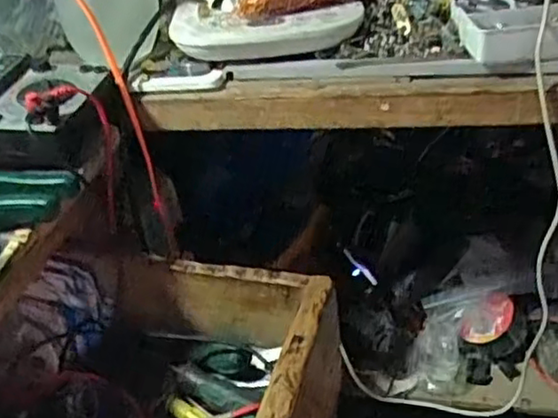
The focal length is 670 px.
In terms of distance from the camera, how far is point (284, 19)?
577 millimetres

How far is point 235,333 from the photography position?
1.809 ft

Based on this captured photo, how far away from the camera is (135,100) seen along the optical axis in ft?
1.89

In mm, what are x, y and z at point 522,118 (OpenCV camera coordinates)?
(184, -69, 516)

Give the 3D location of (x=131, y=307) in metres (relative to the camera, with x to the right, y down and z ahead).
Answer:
(-0.121, 0.081, 0.555)

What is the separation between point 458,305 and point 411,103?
13.38 inches

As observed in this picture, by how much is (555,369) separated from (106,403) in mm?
496

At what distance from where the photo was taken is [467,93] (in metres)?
0.52

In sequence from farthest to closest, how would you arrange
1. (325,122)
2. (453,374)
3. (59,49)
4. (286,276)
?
(453,374) → (59,49) → (325,122) → (286,276)

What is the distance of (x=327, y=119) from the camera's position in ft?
1.80

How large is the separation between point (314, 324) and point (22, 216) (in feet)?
0.68

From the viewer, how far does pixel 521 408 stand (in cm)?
74.3

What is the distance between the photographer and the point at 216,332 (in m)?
0.55

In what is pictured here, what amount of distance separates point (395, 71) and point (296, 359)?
24.4cm

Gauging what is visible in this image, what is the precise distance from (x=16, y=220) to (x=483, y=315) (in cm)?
53.3

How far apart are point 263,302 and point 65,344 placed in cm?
17.1

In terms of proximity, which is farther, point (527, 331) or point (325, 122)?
point (527, 331)

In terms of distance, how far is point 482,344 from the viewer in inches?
30.32

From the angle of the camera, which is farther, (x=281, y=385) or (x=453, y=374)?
(x=453, y=374)

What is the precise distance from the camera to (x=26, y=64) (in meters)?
0.56

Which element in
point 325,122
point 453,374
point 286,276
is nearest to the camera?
point 286,276

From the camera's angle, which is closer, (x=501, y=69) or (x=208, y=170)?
(x=501, y=69)

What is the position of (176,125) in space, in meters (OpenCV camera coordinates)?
(-0.089, -0.073, 0.579)
